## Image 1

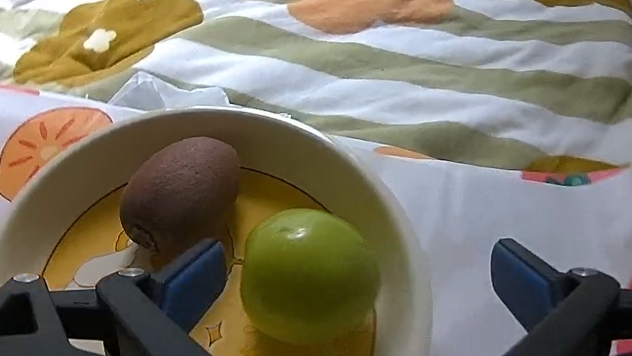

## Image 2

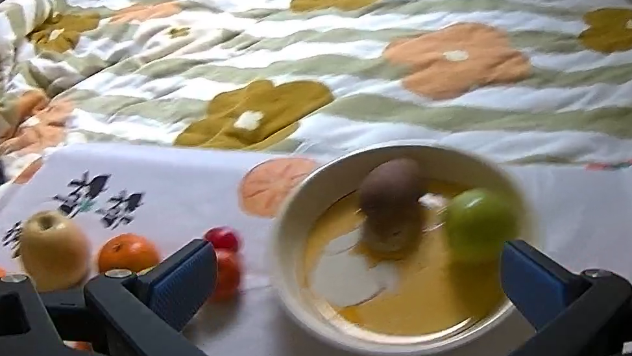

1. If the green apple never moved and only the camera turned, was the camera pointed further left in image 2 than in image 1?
yes
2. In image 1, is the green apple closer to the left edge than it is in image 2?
yes
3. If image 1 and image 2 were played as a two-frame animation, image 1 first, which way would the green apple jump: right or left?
right
